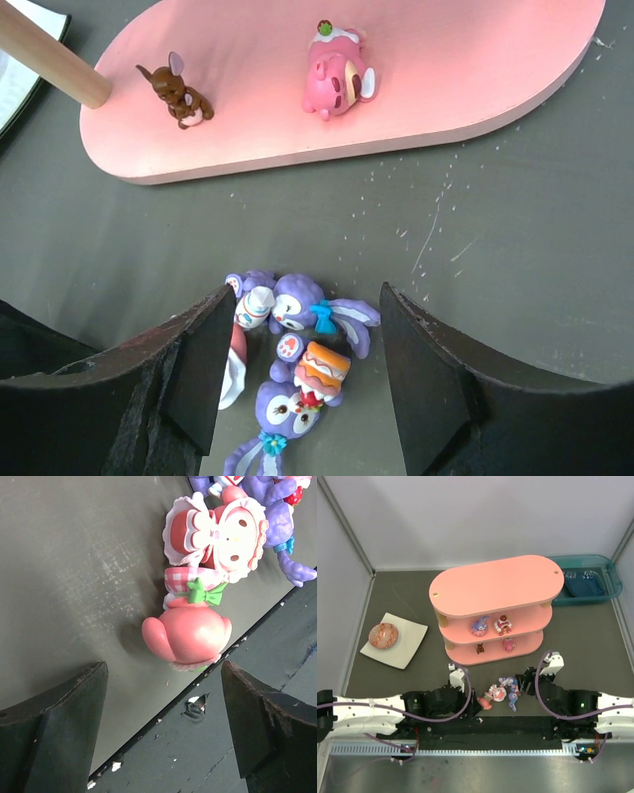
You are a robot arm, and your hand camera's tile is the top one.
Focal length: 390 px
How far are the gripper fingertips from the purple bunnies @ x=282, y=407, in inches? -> 3.5
